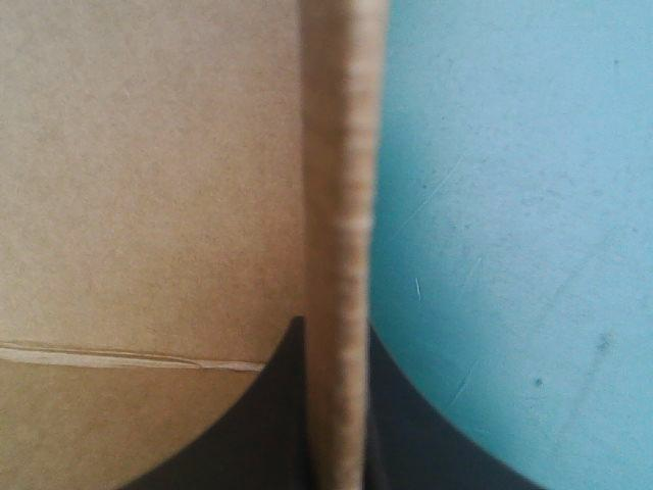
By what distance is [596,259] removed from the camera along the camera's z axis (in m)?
0.26

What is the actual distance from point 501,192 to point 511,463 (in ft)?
0.46

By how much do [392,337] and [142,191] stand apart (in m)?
0.16

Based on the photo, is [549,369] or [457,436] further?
[549,369]

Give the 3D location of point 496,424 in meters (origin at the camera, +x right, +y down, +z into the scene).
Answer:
(0.089, 0.106, 0.265)

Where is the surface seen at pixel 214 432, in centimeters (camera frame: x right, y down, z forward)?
(-1.6, 3.0, 7.2)

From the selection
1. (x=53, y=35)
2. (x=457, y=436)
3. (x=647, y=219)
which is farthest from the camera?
(x=647, y=219)

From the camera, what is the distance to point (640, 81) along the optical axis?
0.874ft

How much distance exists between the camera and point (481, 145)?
0.28m

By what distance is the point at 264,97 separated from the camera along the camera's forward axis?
0.560 ft

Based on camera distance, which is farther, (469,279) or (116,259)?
(469,279)

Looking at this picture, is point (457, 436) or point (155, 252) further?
point (155, 252)

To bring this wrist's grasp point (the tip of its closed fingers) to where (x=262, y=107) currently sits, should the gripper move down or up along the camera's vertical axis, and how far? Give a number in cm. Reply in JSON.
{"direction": "up", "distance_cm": 7.1}

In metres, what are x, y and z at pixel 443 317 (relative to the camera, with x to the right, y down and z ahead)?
(0.064, 0.053, 0.274)

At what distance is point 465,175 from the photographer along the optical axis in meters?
0.28

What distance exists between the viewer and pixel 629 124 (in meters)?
0.27

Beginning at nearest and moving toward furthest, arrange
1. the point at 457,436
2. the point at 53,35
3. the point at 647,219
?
the point at 457,436, the point at 53,35, the point at 647,219

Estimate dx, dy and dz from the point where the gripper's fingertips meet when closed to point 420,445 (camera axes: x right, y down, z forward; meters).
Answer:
(0.012, -0.001, -0.052)

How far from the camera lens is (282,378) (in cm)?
8.9

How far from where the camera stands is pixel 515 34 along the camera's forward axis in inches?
11.03

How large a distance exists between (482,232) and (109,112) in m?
0.19

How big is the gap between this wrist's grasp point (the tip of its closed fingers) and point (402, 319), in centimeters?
16.3

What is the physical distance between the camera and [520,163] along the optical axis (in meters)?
0.27

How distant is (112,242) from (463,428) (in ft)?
0.65

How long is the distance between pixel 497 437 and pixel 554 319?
0.224 ft

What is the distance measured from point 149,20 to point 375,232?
0.16m

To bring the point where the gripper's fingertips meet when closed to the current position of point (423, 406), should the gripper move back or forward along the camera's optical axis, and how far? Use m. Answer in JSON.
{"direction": "back", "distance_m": 0.040}
